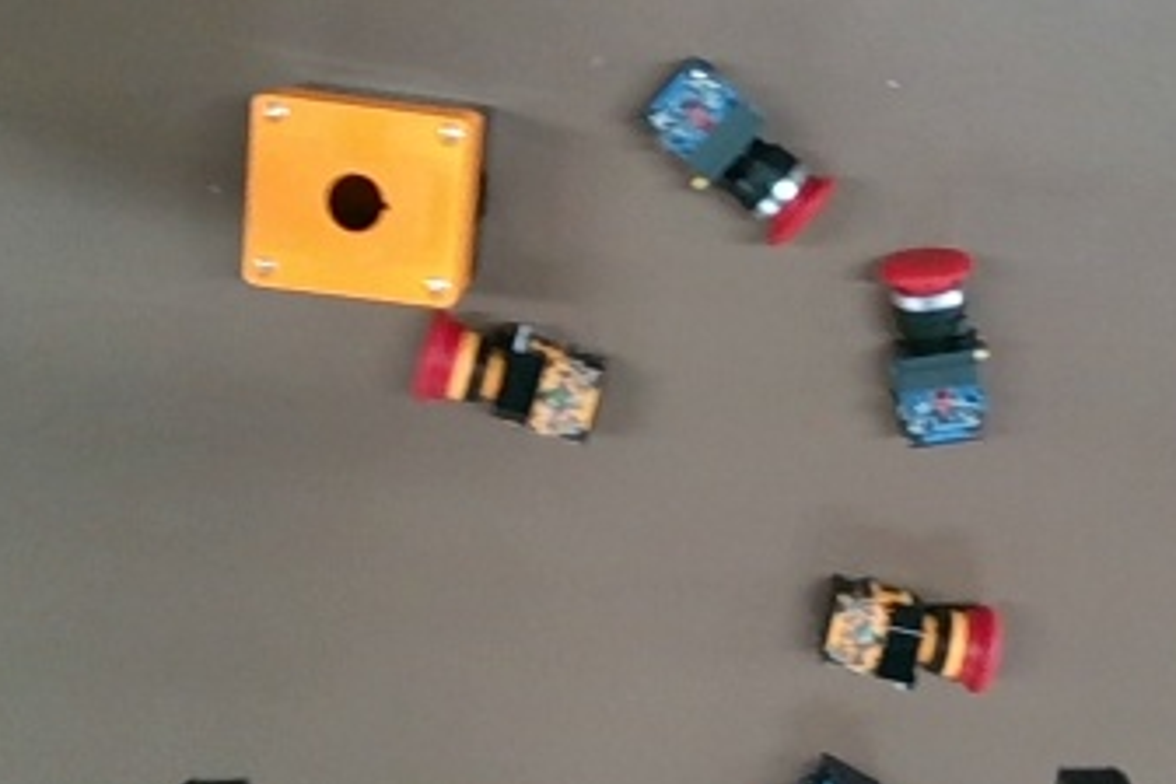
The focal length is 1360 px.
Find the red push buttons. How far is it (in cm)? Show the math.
Position in the image: (908, 631)
Opposite edges: (825, 617), (998, 659)
Span in the image = sqrt((998 - 825)^2 + (659 - 617)^2) = 178 px
True span: about 7.8 cm
Depth = focal length * true span / span in the image = 1360 * 7.8 / 178 = 59.6 cm
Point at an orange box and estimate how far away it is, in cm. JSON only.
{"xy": [362, 194], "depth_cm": 50.4}
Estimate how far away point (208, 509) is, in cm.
58.4
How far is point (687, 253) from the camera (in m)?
0.569
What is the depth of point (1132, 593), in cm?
61.2
